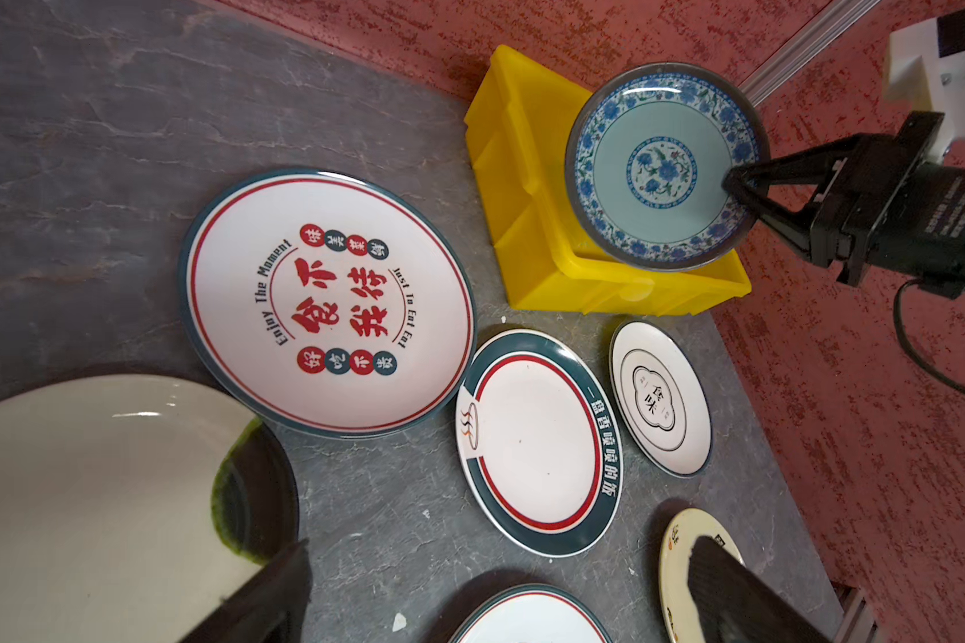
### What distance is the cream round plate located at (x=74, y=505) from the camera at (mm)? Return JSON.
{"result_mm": 182}

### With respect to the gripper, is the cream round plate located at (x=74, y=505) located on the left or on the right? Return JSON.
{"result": "left"}

